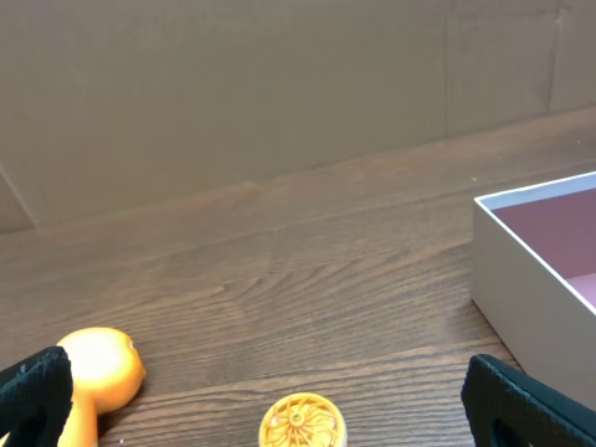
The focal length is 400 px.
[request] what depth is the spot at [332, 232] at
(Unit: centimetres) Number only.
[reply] 44.7
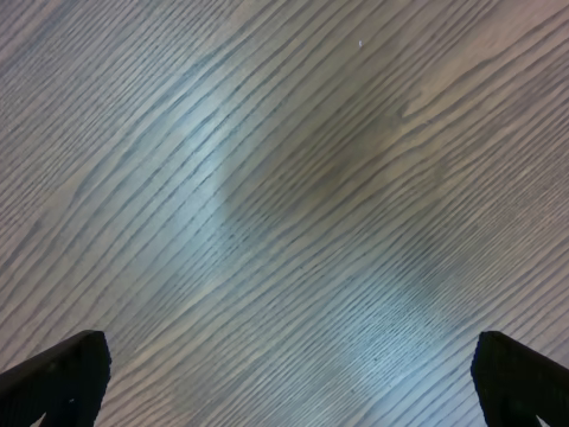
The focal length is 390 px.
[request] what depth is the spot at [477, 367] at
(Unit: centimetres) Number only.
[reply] 9.4
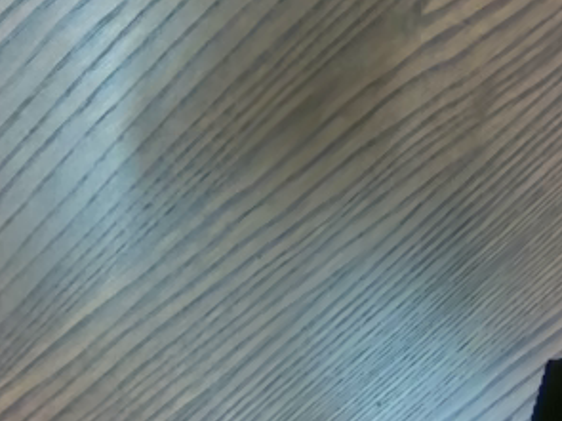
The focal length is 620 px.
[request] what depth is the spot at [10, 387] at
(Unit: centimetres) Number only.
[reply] 29.6
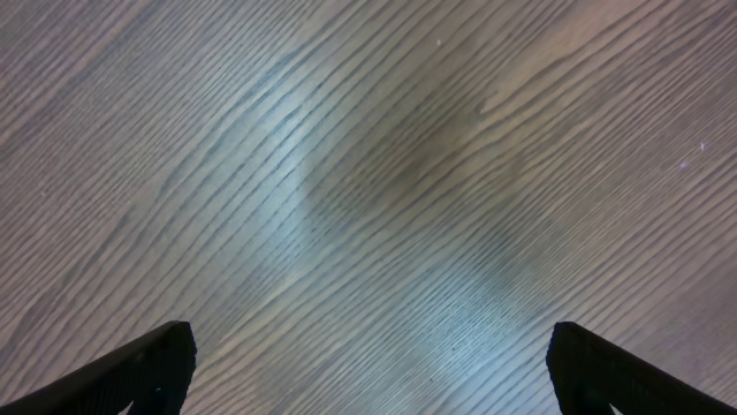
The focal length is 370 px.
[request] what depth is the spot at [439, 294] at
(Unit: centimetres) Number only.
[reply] 30.0
